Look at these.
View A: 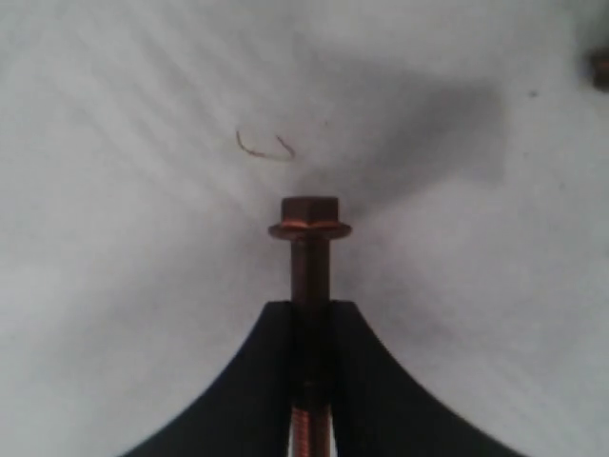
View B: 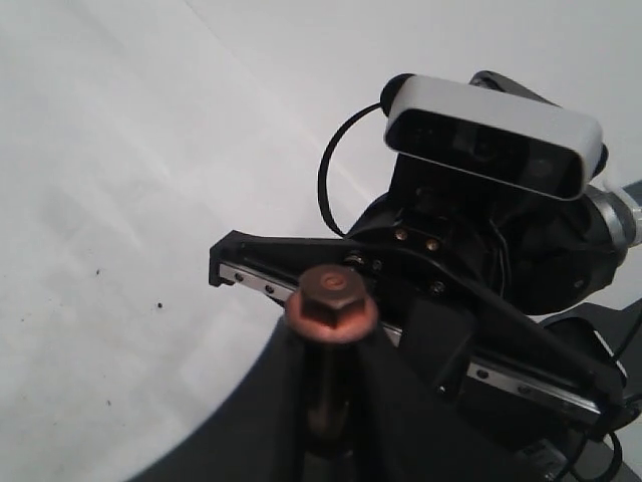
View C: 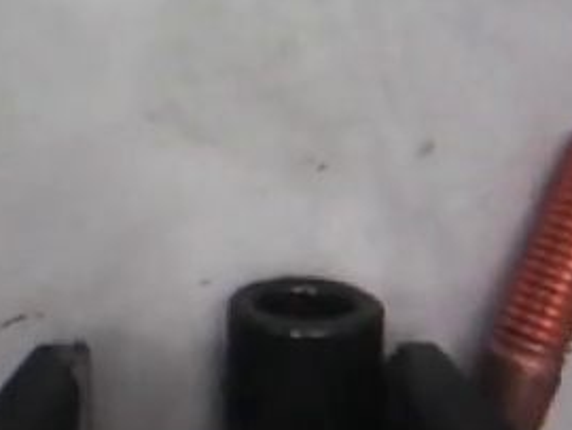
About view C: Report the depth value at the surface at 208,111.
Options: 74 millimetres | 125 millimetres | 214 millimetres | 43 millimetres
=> 125 millimetres
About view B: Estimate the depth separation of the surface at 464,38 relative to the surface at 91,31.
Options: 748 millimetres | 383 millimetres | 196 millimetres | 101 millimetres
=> 196 millimetres
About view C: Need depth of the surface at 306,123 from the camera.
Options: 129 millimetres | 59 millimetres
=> 129 millimetres
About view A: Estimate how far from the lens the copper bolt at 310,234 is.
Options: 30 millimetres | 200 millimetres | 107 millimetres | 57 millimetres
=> 107 millimetres
